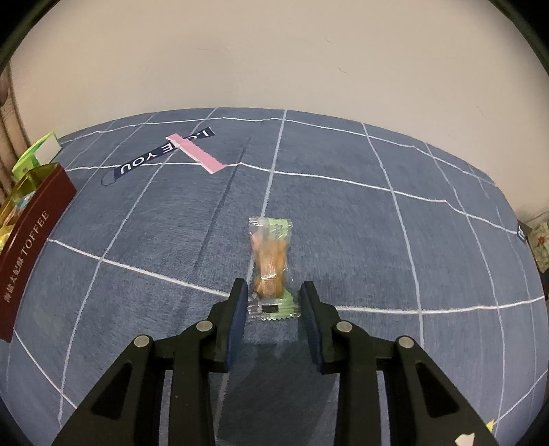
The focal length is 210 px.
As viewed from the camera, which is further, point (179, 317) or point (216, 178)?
point (216, 178)

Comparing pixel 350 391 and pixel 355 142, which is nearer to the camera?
pixel 350 391

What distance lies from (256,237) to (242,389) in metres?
0.097

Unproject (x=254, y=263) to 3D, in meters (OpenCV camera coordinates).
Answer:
(-0.012, 0.020, 0.139)

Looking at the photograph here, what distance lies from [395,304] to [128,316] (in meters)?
0.179

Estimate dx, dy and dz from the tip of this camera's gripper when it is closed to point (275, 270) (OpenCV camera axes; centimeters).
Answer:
(0.0, -1.4, -0.6)

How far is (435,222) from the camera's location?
0.169 metres

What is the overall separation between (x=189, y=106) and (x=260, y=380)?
0.406m

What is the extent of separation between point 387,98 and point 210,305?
36.8 centimetres

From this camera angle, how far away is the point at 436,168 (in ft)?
0.767

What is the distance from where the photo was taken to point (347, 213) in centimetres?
16.9

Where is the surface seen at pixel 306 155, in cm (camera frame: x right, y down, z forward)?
(3.7, -8.5, 21.9)

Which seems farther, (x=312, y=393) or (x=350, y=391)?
(x=312, y=393)

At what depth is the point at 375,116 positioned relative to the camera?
28.2 centimetres

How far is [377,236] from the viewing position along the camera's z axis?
0.511ft

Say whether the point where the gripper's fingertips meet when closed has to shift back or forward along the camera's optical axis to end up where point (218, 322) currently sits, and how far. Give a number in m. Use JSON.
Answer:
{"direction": "back", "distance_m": 0.049}

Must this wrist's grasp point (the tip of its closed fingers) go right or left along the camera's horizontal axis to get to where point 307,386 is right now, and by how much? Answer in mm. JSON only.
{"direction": "right", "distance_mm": 17}

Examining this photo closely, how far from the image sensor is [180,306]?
4.60 inches

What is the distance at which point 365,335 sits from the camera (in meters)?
0.069

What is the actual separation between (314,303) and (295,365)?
41 mm

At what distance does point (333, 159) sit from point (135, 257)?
21.5cm

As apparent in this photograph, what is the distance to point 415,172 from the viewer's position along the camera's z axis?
0.218 meters

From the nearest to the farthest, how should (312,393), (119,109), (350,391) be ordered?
1. (350,391)
2. (312,393)
3. (119,109)

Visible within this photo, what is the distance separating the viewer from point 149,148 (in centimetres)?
23.2

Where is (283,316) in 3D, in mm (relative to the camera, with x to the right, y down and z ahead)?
(6, 48, 114)

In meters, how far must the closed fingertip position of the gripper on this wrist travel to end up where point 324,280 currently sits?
0.033

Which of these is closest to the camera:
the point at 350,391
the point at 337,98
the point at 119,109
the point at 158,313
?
the point at 350,391
